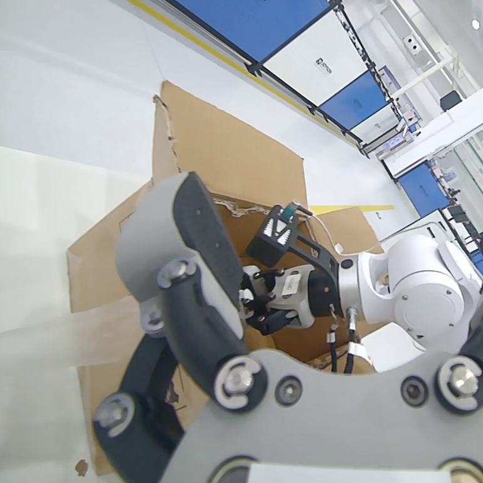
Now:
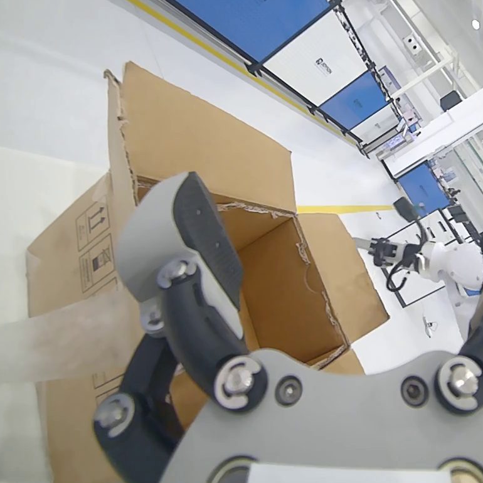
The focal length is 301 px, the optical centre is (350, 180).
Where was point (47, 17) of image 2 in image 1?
[47, 17]
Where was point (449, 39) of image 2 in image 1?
[449, 39]
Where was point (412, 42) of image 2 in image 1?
[412, 42]
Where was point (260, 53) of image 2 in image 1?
[260, 53]
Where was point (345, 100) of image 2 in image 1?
[345, 100]
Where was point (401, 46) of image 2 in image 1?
[401, 46]
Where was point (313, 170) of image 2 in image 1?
[313, 170]
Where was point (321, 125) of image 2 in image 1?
[321, 125]
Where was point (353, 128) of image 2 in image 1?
[353, 128]
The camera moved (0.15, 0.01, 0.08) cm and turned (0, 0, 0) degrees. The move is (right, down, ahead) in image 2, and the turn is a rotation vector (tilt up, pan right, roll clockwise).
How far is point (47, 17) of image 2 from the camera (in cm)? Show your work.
In image 1: (47, 17)
Lens distortion: too large to triangulate
Estimated depth ≈ 120.7 cm
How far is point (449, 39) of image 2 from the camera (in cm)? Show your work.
In image 1: (449, 39)
Lens distortion: small
Without the rotation = (449, 39) rotated by (0, 0, 0) degrees = (449, 39)
Disparity in x = 449 − 449 = 0 px, too small to triangulate
Estimated depth ≈ 679.6 cm
